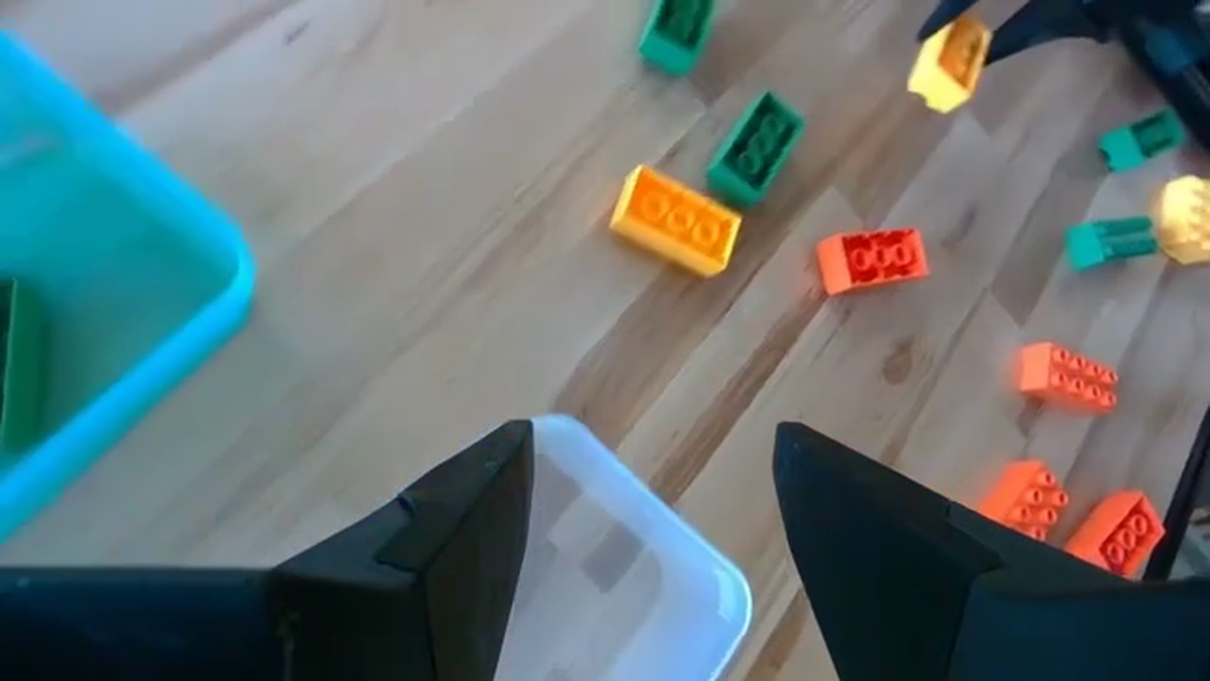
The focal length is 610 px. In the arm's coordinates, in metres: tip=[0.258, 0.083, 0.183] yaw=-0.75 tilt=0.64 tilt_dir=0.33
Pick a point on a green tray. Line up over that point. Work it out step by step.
Green tray: at (17, 360)
Going straight down, the gripper lands at: (494, 468)
Offset right in the image ≈ -0.183 m
Offset up in the image ≈ 0.040 m
Image right, in the arm's axes = (cos(yaw), sin(yaw)) = (cos(-0.75), sin(-0.75)) = (0.732, -0.682)
Image up, in the arm's axes = (-sin(yaw), cos(yaw)) = (0.682, 0.732)
Move = offset right × image right + offset up × image up = -0.183 × (0.732, -0.682) + 0.040 × (0.682, 0.732) = (-0.107, 0.154) m
Goal = tip + move = (0.258, 0.083) + (-0.107, 0.154) = (0.151, 0.237) m
Distance to move = √((-0.107)² + 0.154²) = 0.188 m
Lined up before the move (within 0.02 m)? 0.188 ≥ 0.02, so no
